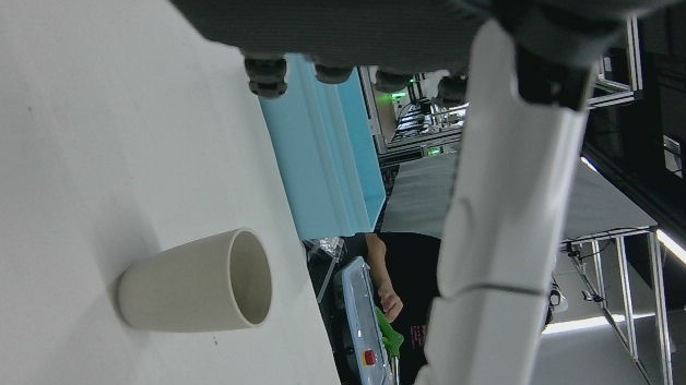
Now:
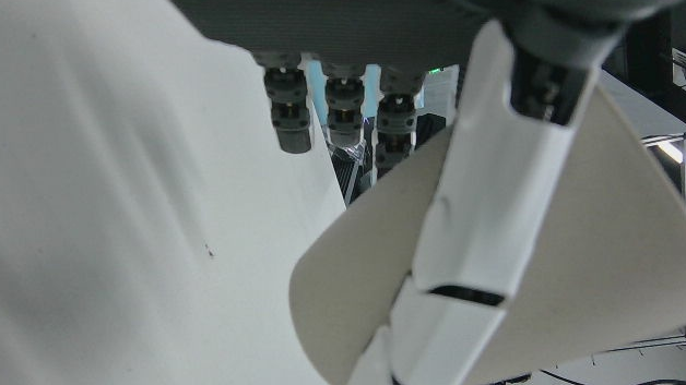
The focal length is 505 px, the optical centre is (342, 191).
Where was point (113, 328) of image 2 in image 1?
[166, 382]
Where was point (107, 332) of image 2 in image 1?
[164, 383]
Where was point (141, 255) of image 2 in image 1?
[181, 343]
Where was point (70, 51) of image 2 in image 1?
[155, 240]
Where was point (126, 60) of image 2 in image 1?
[179, 236]
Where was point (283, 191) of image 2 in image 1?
hidden
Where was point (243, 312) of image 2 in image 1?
[233, 377]
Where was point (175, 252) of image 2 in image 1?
[197, 341]
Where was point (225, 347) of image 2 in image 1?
out of view
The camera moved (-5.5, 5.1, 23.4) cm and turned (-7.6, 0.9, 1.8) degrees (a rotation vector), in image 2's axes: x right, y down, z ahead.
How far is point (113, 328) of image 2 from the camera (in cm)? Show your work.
Same point in image 1: (166, 382)
Lens distortion: small
Without the rotation = (166, 382) rotated by (7.6, -0.9, -1.8) degrees = (169, 315)
Parallax in x = 169 − 113 = 56 px
Pixels from centre = 169 − 342 = -173 px
Depth = (focal length × move right − pixels from centre × move ahead) / parallax = (505 × (-5.5) − (-173) × 23.4) / 56 = (-2777.5 − (-4048.2)) / 56 = 1270.7 / 56 = 22.7 cm
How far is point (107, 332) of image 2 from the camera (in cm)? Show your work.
Same point in image 1: (164, 383)
Lens distortion: small
Without the rotation = (164, 383) rotated by (7.6, -0.9, -1.8) degrees = (167, 316)
Parallax in x = 167 − 107 = 60 px
Pixels from centre = 167 − 342 = -175 px
Depth = (focal length × move right − pixels from centre × move ahead) / parallax = (505 × (-5.5) − (-175) × 23.4) / 60 = (-2777.5 − (-4095)) / 60 = 1317.5 / 60 = 22.0 cm
